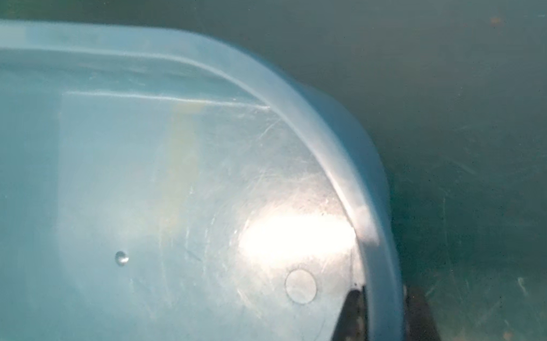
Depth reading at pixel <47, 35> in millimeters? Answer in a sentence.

Pixel <47, 35> appears at a camera distance of 108 mm.

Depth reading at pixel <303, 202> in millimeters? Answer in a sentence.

Pixel <303, 202> appears at a camera distance of 142 mm.

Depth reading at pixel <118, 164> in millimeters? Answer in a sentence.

Pixel <118, 164> appears at a camera distance of 178 mm.

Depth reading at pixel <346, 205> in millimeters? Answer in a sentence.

Pixel <346, 205> appears at a camera distance of 76 mm.

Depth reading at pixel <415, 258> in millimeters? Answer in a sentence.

Pixel <415, 258> appears at a camera distance of 144 mm.

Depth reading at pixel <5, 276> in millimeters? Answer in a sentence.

Pixel <5, 276> appears at a camera distance of 212 mm.

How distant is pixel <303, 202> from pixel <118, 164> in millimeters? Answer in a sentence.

The actual distance between pixel <118, 164> and pixel <303, 202> is close to 85 mm.

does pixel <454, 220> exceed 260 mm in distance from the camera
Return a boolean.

false

